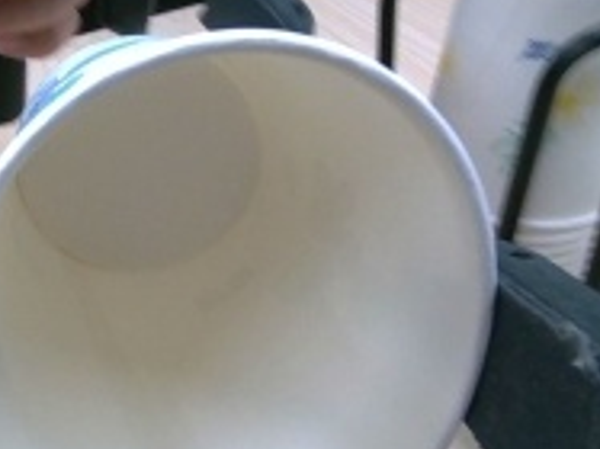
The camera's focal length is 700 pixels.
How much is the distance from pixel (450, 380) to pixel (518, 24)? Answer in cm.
about 15.0cm
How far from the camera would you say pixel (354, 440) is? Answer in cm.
about 9.9cm
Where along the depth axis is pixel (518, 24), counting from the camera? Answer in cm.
about 21.7cm
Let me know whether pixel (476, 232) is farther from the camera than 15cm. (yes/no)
no
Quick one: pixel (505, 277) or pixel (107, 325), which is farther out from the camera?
pixel (107, 325)
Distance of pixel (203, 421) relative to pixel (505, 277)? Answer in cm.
about 4.8cm
